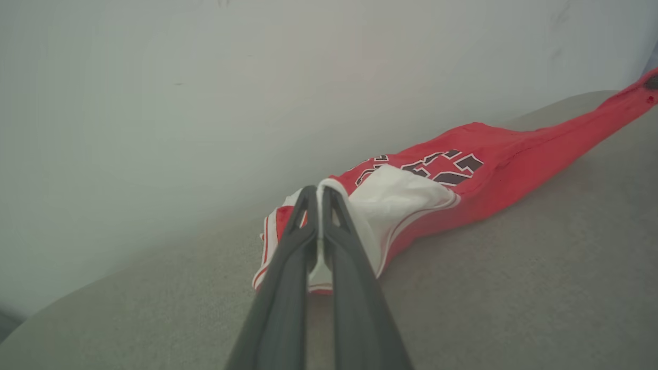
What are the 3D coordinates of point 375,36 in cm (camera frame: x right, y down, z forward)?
(8.0, -25.6, 43.3)

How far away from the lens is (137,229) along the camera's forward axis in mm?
527

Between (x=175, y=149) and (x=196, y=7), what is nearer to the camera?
(x=196, y=7)

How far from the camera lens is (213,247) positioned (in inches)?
13.33

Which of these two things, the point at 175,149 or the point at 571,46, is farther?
the point at 571,46

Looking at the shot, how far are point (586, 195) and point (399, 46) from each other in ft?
1.16

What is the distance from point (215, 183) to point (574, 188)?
0.56 metres

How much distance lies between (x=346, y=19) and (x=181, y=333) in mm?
472

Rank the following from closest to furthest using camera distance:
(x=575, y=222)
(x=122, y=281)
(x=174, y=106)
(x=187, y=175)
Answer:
(x=575, y=222), (x=122, y=281), (x=174, y=106), (x=187, y=175)

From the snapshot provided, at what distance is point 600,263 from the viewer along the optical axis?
0.720 ft

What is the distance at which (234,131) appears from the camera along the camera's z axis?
46.3cm

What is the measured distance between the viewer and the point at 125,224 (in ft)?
1.69

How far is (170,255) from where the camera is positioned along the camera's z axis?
344 millimetres

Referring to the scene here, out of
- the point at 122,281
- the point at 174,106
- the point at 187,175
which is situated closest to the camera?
the point at 122,281

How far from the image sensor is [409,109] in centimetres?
52.5

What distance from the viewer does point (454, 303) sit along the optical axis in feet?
0.72

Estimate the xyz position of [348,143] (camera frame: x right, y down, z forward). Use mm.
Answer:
(40, -87, 531)

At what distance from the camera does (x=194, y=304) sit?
0.883 ft

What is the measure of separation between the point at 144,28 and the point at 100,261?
459 millimetres

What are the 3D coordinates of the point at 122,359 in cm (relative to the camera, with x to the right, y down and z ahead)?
(-19.0, 16.2, 23.6)

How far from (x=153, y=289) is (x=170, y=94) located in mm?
291

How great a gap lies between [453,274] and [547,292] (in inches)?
2.94

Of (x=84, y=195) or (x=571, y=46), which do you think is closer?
(x=84, y=195)
